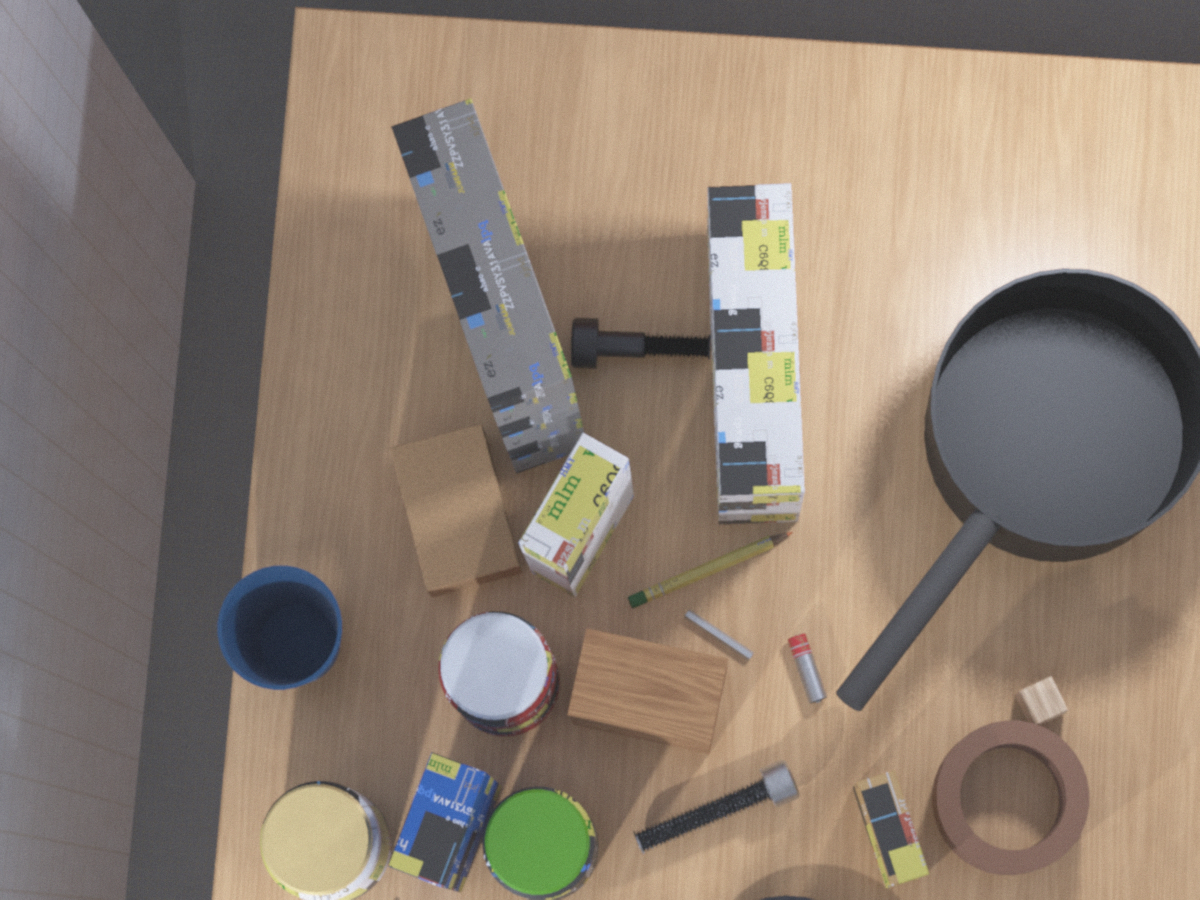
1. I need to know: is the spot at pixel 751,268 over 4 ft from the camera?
yes
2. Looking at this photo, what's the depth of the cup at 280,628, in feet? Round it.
about 8 ft
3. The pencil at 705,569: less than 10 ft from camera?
yes
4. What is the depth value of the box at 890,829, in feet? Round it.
about 7 ft
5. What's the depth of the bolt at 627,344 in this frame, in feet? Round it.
about 8 ft
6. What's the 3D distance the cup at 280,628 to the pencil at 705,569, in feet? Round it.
about 1 ft
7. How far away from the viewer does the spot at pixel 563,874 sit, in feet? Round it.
about 7 ft
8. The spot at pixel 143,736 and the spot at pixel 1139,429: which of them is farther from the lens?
the spot at pixel 143,736
